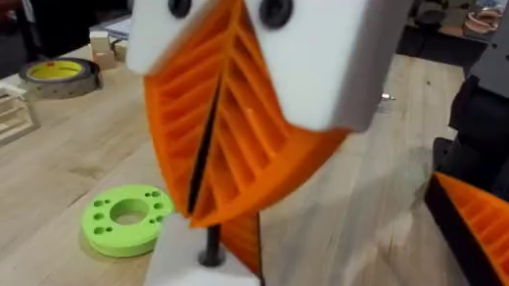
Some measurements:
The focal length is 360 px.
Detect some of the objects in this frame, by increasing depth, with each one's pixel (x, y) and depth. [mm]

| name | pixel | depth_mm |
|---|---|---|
| green plastic ring | [100, 227] | 341 |
| tape roll | [60, 77] | 582 |
| wooden block | [99, 40] | 633 |
| wooden block | [108, 60] | 656 |
| wooden block | [120, 47] | 686 |

